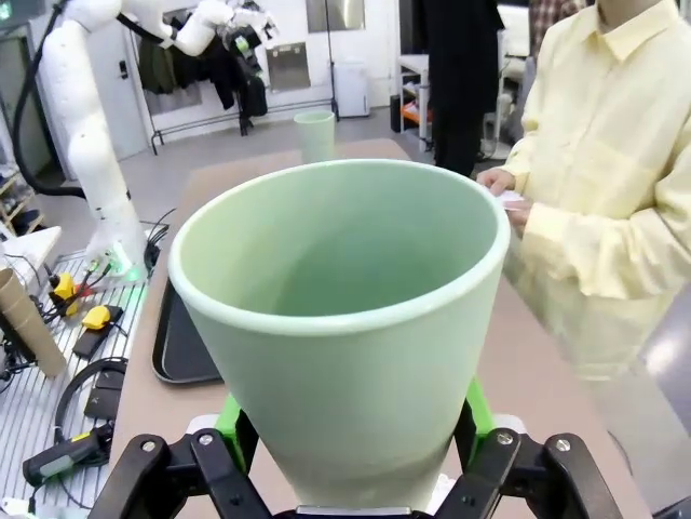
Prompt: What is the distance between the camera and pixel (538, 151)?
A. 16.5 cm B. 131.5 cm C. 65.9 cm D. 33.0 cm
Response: C. 65.9 cm

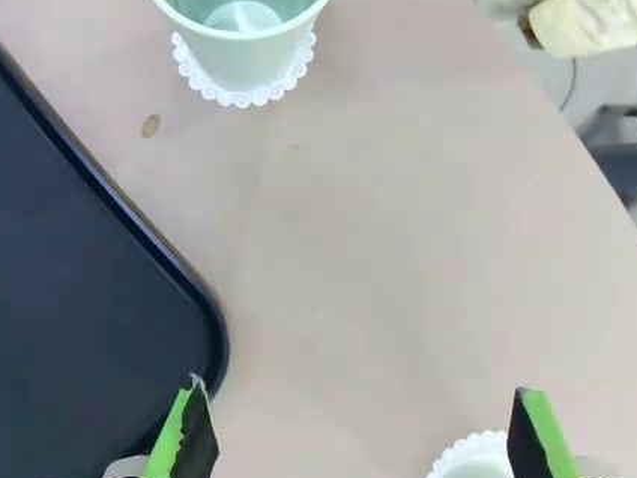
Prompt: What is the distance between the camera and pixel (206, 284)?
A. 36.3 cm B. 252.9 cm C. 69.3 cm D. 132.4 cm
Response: A. 36.3 cm

